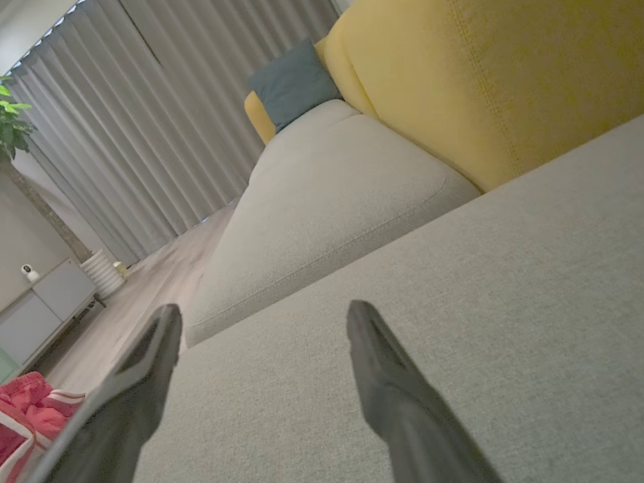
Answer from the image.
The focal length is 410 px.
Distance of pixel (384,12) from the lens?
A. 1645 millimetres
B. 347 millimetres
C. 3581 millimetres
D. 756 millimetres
D
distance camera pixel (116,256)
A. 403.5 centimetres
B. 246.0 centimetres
A
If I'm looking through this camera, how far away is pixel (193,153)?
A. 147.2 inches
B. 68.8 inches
A
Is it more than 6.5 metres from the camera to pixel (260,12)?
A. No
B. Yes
A
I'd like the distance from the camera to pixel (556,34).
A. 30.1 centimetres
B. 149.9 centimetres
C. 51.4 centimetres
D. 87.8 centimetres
C
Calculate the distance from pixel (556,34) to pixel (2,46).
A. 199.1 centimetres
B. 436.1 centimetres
B
